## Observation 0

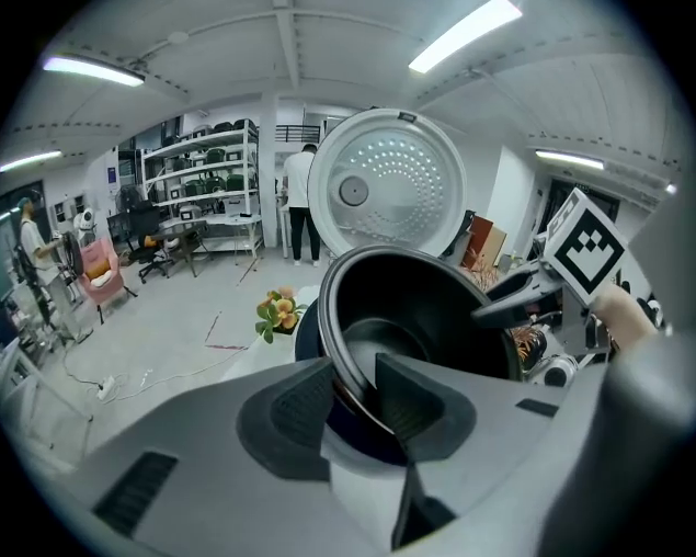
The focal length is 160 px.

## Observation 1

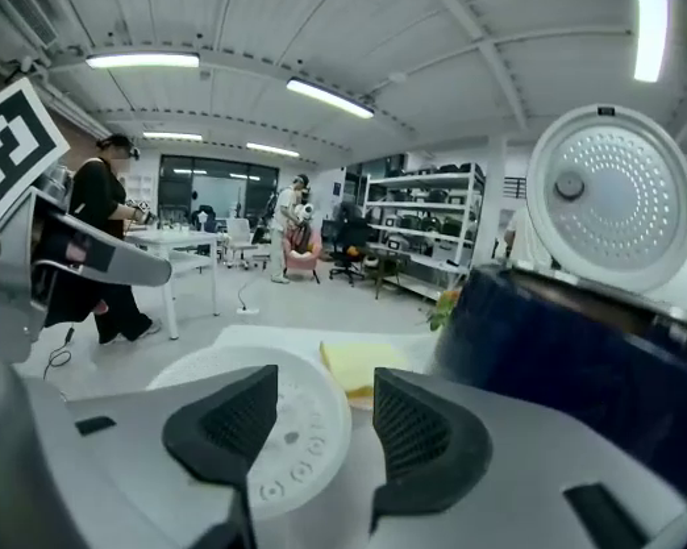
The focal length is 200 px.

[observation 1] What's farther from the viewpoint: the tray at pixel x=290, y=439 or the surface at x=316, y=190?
the surface at x=316, y=190
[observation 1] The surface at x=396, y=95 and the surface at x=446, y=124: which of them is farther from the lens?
the surface at x=446, y=124
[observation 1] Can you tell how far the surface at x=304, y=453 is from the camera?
roughly 0.151 m
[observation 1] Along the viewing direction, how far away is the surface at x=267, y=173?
roughly 4.534 m
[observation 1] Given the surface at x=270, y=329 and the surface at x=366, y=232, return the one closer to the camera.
the surface at x=270, y=329
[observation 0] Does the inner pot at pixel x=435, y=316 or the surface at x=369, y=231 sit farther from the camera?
the surface at x=369, y=231
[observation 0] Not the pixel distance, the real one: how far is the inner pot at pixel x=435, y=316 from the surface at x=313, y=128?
roughly 7.126 m
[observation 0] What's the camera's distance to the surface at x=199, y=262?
roughly 2.095 m
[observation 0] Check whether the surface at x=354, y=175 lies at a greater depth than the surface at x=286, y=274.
no
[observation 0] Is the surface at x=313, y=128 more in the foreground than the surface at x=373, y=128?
no
